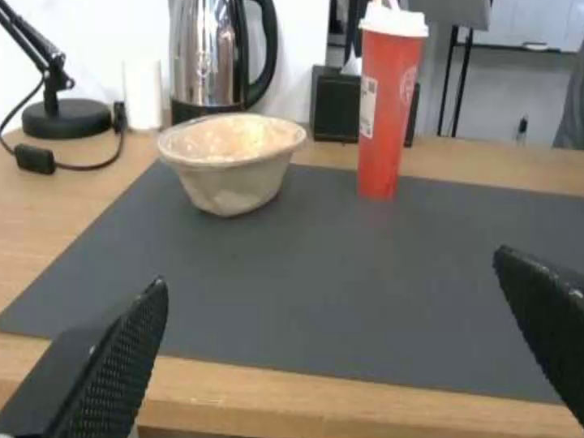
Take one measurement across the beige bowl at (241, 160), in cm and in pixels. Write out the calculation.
Real size: about 14.4 cm
Opposite edges: (179, 176), (298, 146)
Apparent size = sqrt((298 - 179)^2 + (176 - 146)^2) = 123 px
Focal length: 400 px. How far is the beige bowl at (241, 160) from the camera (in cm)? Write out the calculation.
Depth = focal length * real size / apparent size = 400 * 14.4 / 123 = 46.8 cm
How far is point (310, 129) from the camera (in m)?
0.849
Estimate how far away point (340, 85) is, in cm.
75.0
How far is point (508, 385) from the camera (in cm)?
29.8
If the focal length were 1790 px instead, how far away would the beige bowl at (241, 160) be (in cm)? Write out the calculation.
Depth = focal length * real size / apparent size = 1790 * 14.4 / 123 = 209.6 cm
